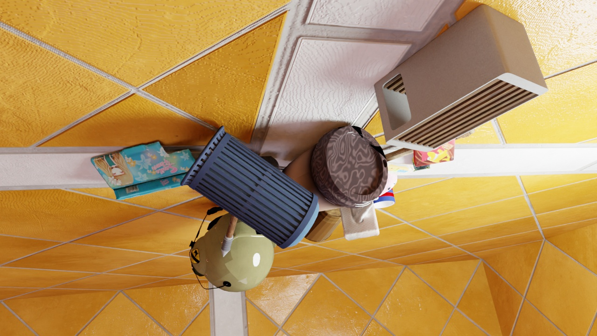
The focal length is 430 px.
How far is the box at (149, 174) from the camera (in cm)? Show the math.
Edge pixels: (104, 179), (194, 158)
Real size ≈ 20.5 cm
Apparent size = √((194 − 104)² + (179 − 158)²) = 92 px
Depth = focal length × real size ÷ apparent size = 430 × 20.5 ÷ 92 = 95.8 cm
